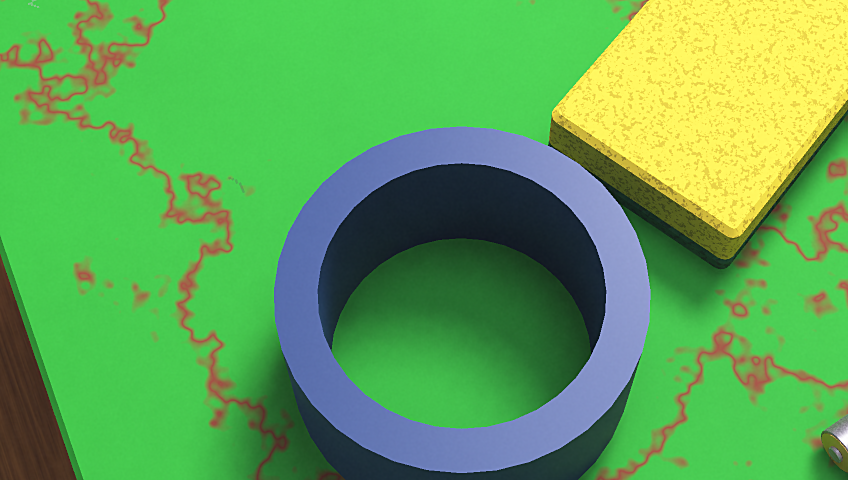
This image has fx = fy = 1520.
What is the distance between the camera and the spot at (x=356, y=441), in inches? 15 inches
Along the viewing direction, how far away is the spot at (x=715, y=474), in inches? 17 inches
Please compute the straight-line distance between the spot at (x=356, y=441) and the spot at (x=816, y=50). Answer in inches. 7 inches
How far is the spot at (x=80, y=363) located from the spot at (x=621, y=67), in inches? 7 inches
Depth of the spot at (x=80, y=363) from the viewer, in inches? 18 inches
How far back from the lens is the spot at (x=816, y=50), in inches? 18 inches
